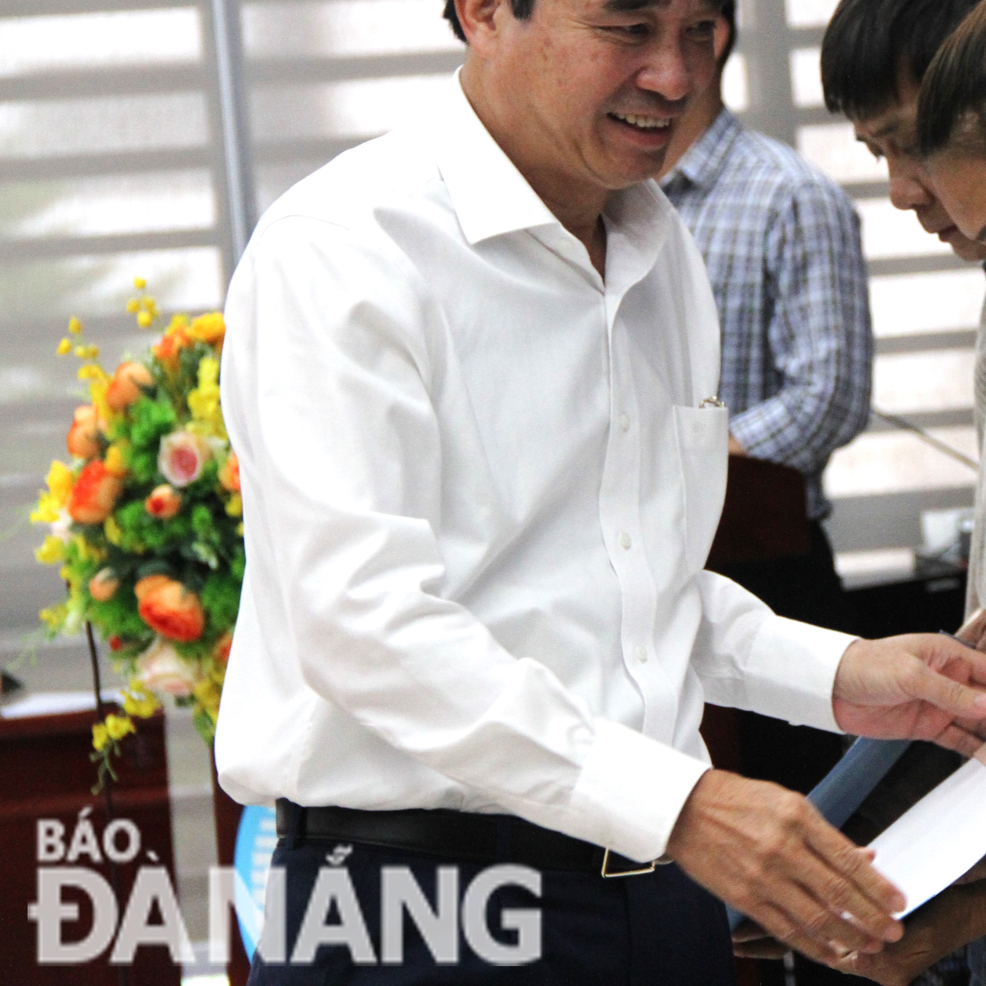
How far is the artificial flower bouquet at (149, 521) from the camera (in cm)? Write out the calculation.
Endpoints: (75, 317), (97, 789)
Real size ≈ 34.8 cm
Size in the image = √((97 − 75)² + (789 − 317)²) = 473 px
Focal length ≈ 5860 px
Depth = focal length × real size ÷ size in the image = 5860 × 34.8 ÷ 473 = 431.1 cm
